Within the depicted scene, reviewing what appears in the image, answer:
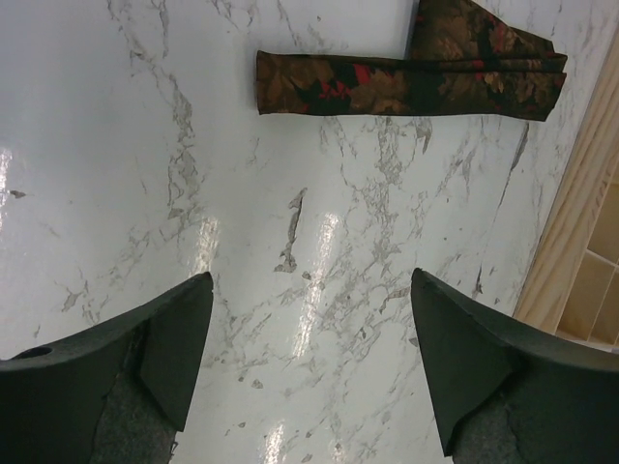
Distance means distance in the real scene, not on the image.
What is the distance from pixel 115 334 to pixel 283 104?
6.84 inches

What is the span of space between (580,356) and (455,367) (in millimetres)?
39

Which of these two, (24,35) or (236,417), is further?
(236,417)

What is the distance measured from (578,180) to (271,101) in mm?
404

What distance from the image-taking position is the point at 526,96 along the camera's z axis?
328 millimetres

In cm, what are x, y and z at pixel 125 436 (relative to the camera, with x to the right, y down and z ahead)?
(-4.1, 4.4, 8.2)

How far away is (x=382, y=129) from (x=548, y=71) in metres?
0.174

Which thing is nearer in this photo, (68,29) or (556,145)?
(68,29)

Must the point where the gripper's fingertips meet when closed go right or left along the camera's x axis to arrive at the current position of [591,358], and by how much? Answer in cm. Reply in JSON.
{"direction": "right", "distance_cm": 5.2}

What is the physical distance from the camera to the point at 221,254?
0.806 feet

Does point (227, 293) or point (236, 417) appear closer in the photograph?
point (227, 293)

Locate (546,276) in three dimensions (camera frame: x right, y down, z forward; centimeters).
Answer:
(27.8, 5.2, 45.1)

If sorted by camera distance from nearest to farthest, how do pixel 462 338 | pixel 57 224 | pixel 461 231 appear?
pixel 462 338 < pixel 57 224 < pixel 461 231

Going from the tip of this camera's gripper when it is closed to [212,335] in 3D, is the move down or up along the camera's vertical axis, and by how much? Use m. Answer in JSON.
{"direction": "down", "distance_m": 0.050}

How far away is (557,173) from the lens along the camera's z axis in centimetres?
45.1

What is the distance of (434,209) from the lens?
0.346 meters

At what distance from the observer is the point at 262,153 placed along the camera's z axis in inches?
9.61

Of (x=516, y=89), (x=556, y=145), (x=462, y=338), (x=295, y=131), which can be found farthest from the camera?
(x=556, y=145)

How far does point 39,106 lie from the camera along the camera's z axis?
0.584 ft

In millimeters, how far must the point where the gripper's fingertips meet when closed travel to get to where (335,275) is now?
153

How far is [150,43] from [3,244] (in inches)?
4.91

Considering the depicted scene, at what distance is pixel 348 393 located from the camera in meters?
0.342

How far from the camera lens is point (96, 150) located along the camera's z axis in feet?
0.638

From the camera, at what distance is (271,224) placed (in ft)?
0.852

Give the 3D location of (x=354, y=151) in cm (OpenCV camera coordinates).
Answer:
(2.9, -6.1, 28.3)

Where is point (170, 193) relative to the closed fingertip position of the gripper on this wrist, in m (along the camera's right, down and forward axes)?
(-0.082, -0.042, 0.070)

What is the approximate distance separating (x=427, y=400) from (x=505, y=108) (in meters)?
0.309
